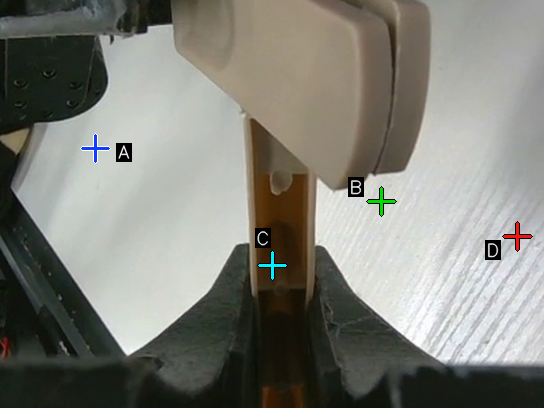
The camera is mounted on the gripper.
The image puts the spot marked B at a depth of 11.5 inches.
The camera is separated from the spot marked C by 3.9 inches.
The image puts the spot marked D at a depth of 9.6 inches.
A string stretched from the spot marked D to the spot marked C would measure 7.0 inches.
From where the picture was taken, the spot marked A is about 19.3 inches away.
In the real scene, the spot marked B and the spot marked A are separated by 11.5 inches, point to point.
